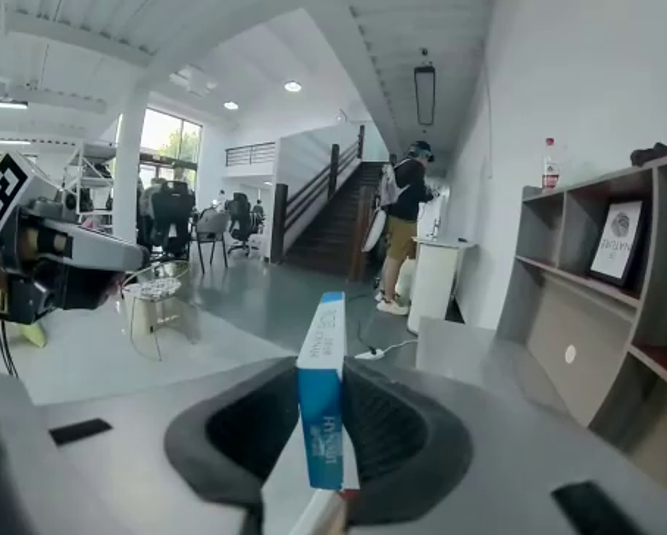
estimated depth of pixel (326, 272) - 3.1 m
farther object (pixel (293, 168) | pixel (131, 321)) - pixel (293, 168)
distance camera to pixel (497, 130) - 1.2 m
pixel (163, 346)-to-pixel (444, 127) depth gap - 1.5 m
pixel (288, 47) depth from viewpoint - 2.9 m
